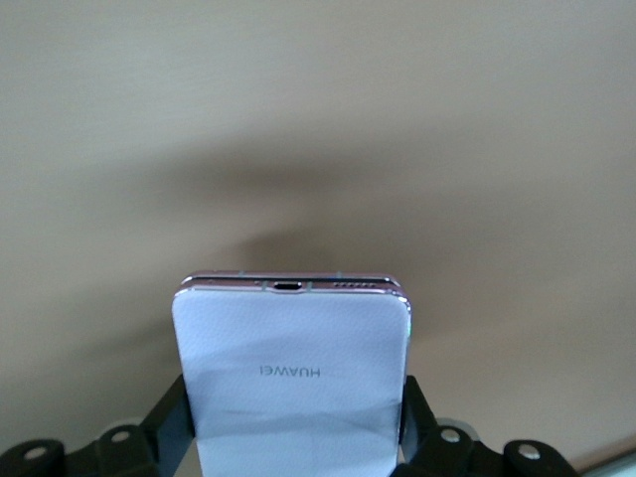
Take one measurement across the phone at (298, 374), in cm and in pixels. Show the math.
True size ≈ 7.2 cm
Edges: (183, 374), (405, 374)
Size in the image = 405 − 183 = 222 px
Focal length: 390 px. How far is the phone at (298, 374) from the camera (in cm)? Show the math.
Depth = focal length × true size / size in the image = 390 × 7.2 / 222 = 12.6 cm
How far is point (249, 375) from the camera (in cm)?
12.4
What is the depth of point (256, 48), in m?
0.173
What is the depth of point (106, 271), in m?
0.186
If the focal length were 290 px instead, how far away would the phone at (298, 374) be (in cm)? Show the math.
Depth = focal length × true size / size in the image = 290 × 7.2 / 222 = 9.4 cm
